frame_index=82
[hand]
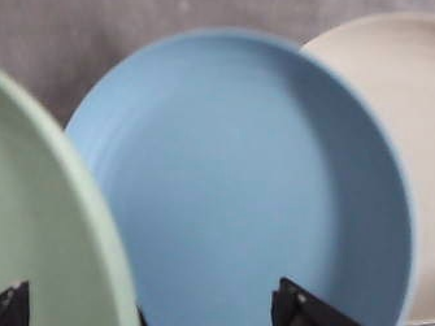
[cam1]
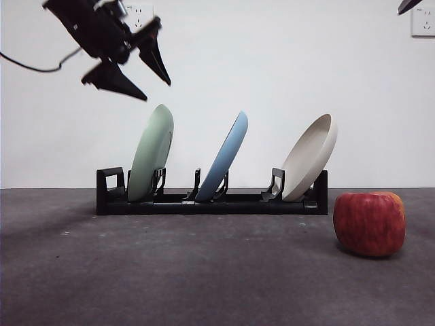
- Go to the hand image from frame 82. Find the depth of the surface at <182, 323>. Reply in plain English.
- 12.3 inches.
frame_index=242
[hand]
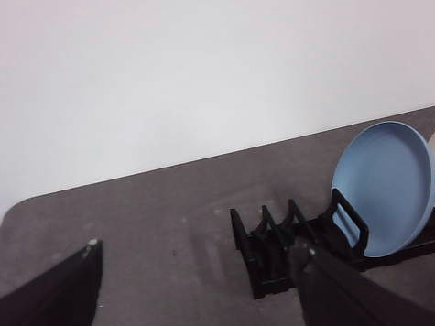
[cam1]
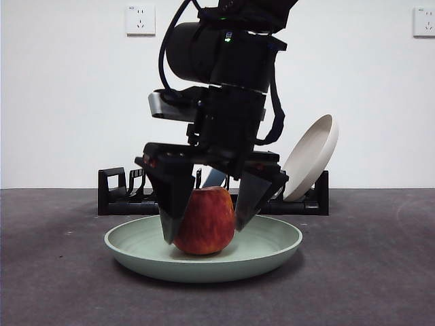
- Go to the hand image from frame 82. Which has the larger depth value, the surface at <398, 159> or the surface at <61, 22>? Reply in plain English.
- the surface at <61, 22>
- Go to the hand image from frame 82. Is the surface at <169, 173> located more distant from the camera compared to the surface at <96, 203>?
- yep
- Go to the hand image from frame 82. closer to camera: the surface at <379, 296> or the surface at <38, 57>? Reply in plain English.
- The surface at <379, 296>, it seems.
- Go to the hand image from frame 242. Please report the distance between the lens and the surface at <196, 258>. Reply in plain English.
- Looks like 27.1 inches.
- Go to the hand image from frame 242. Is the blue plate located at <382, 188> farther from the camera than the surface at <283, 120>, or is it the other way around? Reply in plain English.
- Probably the surface at <283, 120>.
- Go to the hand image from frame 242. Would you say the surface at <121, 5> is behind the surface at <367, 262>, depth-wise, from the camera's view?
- yep
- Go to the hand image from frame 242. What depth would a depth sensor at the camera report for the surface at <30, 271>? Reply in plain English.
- The surface at <30, 271> sits about 28.1 inches away.
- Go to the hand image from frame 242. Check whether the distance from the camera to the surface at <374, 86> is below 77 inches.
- yep
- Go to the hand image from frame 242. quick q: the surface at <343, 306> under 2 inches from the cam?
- nope
